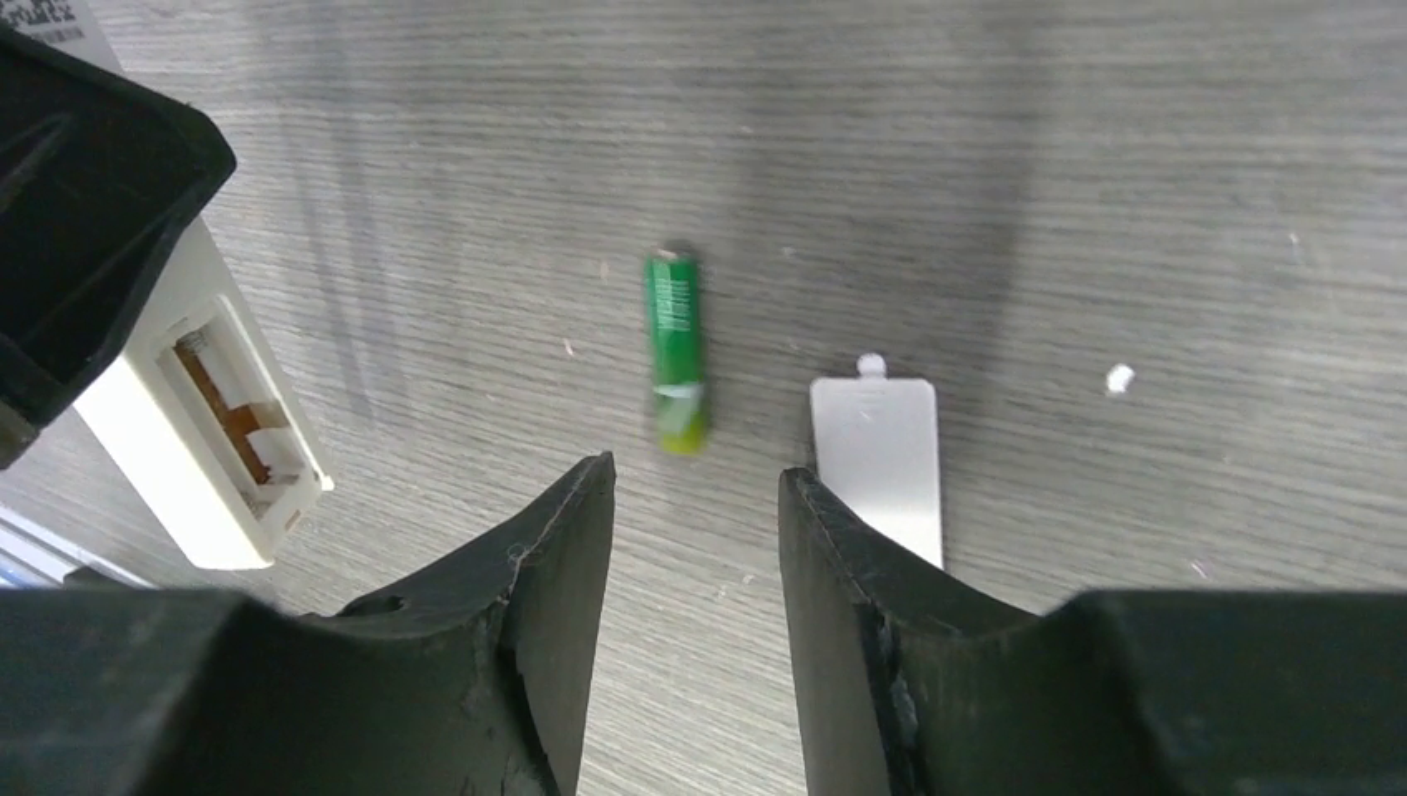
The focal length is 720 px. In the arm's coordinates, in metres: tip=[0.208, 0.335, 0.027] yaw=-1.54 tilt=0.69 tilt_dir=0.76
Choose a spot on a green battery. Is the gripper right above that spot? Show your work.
Green battery: pixel (671, 264)
Spot straight below the gripper: (725, 454)
Offset right in the image: about -0.012 m
Offset up in the image: about 0.041 m
Image right, in the arm's axes = (cos(yaw), sin(yaw)) = (cos(-1.54), sin(-1.54)) = (0.031, -1.000)
Image up, in the arm's axes = (-sin(yaw), cos(yaw)) = (1.000, 0.031)
Move = offset right * image right + offset up * image up = -0.012 * (0.031, -1.000) + 0.041 * (1.000, 0.031) = (0.041, 0.013) m
Target = tip + move = (0.208, 0.335) + (0.041, 0.013) = (0.249, 0.348) m
Distance to move = sqrt(0.041^2 + 0.013^2) = 0.043 m
Lined up (within 0.02 m)? 0.043 >= 0.02, so no
